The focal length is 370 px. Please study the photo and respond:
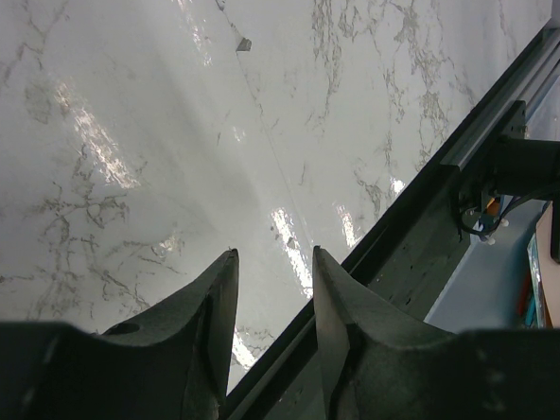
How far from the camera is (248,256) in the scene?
0.193m

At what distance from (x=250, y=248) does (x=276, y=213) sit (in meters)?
0.024

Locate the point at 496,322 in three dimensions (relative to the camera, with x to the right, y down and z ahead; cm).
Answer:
(35.0, 18.2, 59.6)

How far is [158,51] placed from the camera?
14.0cm

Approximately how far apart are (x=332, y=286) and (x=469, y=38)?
1.069 ft

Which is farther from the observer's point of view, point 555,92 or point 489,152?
point 555,92

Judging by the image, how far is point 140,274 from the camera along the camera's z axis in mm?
153

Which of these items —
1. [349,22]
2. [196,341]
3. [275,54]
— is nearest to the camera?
[196,341]

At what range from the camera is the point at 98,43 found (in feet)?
0.411

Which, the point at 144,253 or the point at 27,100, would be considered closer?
the point at 27,100

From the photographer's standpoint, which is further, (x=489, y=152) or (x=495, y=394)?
(x=489, y=152)

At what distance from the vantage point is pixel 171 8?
14.0cm

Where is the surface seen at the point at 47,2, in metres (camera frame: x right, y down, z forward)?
(-0.072, -0.064, 0.113)

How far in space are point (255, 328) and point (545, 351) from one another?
7.41 inches

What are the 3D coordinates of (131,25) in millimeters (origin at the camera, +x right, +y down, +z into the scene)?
(-53, -66, 131)

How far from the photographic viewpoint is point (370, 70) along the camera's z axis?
0.235 meters

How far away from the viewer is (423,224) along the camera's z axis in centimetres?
33.3

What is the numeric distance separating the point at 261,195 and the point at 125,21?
97 mm

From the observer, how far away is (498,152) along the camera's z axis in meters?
0.400

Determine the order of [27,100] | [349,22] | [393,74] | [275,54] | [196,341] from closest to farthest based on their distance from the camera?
[196,341] → [27,100] → [275,54] → [349,22] → [393,74]

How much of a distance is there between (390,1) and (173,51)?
0.162 metres

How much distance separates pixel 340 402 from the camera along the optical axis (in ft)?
0.266

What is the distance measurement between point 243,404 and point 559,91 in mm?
682
